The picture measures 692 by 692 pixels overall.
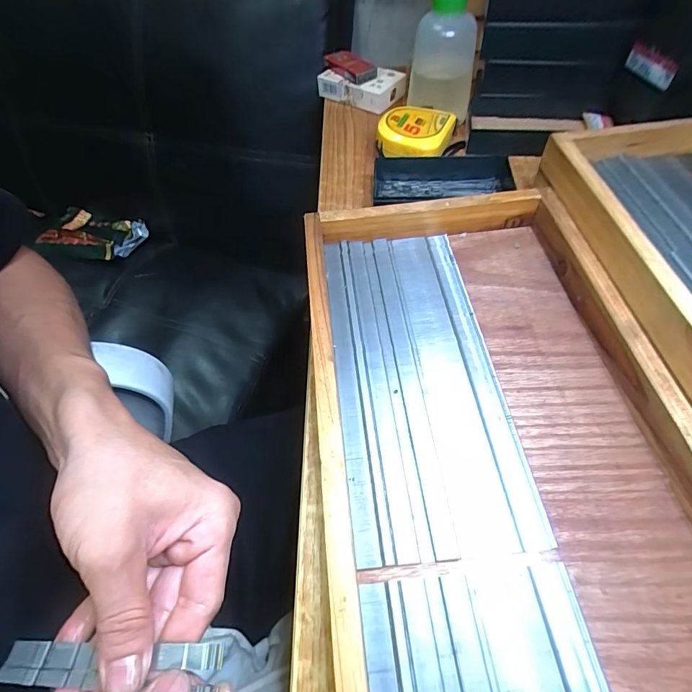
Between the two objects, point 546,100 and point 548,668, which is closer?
point 548,668

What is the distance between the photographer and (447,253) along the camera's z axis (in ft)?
1.074

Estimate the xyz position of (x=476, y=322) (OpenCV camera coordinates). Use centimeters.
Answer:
(9.3, -1.7, 29.0)

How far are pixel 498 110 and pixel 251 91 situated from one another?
1.524ft

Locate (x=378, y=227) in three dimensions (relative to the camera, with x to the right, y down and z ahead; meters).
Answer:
(0.027, -0.096, 0.328)

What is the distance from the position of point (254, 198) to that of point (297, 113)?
0.244 m

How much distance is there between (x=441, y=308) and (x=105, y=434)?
0.225 meters

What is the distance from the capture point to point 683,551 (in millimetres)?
202

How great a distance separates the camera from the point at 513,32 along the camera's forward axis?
380 mm

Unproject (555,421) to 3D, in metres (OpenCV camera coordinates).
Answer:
(0.126, 0.045, 0.244)

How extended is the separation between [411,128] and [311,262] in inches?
7.63

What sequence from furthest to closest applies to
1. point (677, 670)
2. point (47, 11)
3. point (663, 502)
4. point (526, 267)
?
point (47, 11) > point (526, 267) > point (663, 502) > point (677, 670)

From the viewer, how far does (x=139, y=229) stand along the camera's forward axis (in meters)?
0.909

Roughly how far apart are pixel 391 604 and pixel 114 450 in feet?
0.520

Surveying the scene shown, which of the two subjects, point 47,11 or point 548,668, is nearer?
point 548,668

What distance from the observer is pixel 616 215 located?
261 mm

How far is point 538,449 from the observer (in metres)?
0.235

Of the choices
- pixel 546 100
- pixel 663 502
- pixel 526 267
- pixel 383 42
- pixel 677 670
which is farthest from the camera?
pixel 383 42

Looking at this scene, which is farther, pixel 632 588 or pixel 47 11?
pixel 47 11

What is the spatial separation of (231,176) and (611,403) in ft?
2.531

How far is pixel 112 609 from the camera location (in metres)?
0.183

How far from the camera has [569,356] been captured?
26.9 cm

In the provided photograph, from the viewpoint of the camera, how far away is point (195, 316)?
0.766 m
